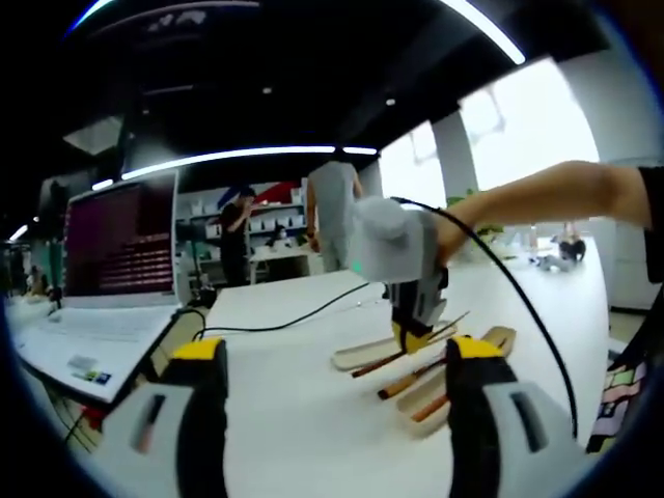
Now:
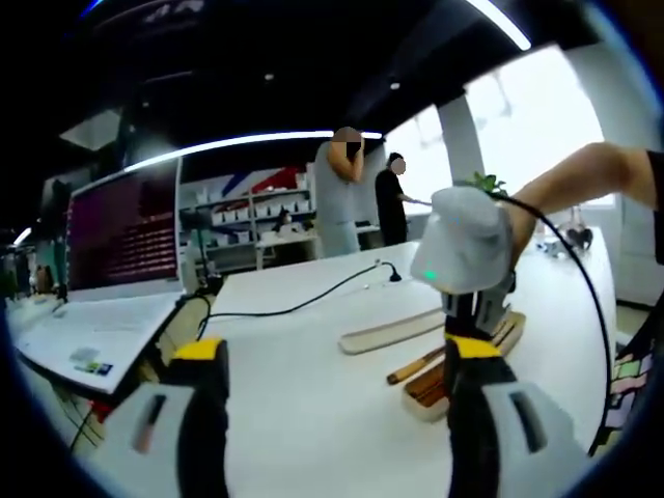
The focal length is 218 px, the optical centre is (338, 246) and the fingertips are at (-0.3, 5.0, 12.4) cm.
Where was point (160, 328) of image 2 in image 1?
[155, 341]
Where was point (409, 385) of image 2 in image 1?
[401, 400]
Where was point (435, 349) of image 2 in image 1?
[427, 364]
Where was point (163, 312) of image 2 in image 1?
[159, 325]
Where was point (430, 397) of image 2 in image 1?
[421, 412]
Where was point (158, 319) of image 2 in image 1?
[154, 331]
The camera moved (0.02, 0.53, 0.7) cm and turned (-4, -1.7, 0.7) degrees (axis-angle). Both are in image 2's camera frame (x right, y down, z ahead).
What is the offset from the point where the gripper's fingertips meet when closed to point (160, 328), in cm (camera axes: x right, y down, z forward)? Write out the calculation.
In image 1: (155, 341)
Lens distortion: too large to triangulate
Depth ≈ 17.6 cm
Right of the camera ≈ -20.7 cm
Down from the camera ≈ 9.5 cm
Offset = (right, down, depth) - fingertips = (-20.7, 9.5, 17.6) - (-0.3, 5.0, 12.4) = (-20.4, 4.5, 5.2) cm
Would closing now pinch that exact spot? no
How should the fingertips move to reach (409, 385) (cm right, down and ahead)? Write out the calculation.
In image 1: (401, 400)
Lens distortion: too large to triangulate
Depth ≈ 18.5 cm
Right of the camera ≈ 7.4 cm
Down from the camera ≈ 14.5 cm
Offset = (right, down, depth) - fingertips = (7.4, 14.5, 18.5) - (-0.3, 5.0, 12.4) = (7.7, 9.5, 6.1) cm
Would closing now pinch that exact spot? no
